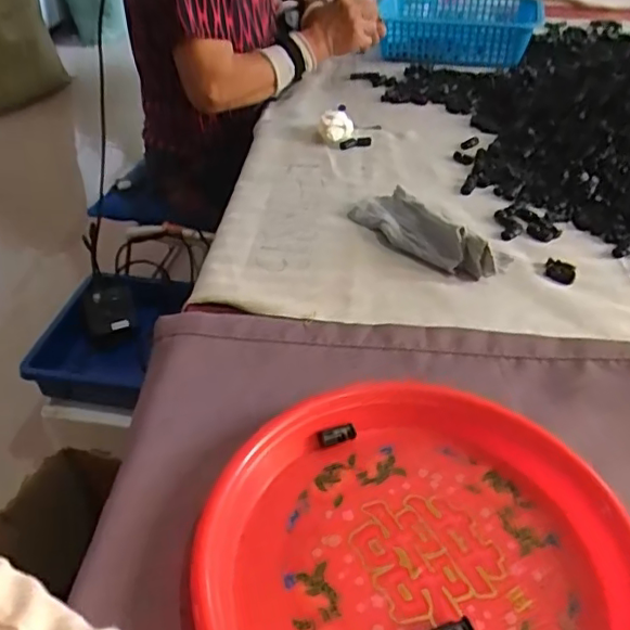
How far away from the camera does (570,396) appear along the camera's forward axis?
48.5cm

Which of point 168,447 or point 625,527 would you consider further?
point 168,447

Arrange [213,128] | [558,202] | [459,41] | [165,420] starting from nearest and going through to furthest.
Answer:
[165,420] < [558,202] < [213,128] < [459,41]

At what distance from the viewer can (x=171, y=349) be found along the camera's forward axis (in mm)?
532

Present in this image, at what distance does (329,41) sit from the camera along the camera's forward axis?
0.972 m

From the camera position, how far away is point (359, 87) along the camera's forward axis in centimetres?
105.6

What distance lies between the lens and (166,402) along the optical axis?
0.494 m

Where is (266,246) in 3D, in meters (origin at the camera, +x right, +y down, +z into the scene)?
(-0.052, -0.072, 0.655)

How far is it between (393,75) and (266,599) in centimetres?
92.6

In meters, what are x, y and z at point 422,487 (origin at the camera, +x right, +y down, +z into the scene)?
(0.073, 0.117, 0.424)

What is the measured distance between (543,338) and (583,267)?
13.9 cm

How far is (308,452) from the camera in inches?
17.34

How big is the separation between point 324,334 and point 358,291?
7.2 centimetres

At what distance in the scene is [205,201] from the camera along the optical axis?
106.5cm

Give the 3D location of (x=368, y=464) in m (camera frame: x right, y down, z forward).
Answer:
(0.037, 0.104, 0.436)

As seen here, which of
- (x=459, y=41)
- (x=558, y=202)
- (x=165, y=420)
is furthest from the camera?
(x=459, y=41)

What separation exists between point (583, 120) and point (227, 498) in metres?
0.661

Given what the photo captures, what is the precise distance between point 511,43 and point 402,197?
1.947 feet

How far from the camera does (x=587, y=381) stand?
1.629 feet

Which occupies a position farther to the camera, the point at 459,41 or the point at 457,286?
the point at 459,41

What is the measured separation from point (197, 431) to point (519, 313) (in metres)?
0.302

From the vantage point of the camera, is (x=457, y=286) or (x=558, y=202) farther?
(x=558, y=202)

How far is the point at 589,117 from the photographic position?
782 mm
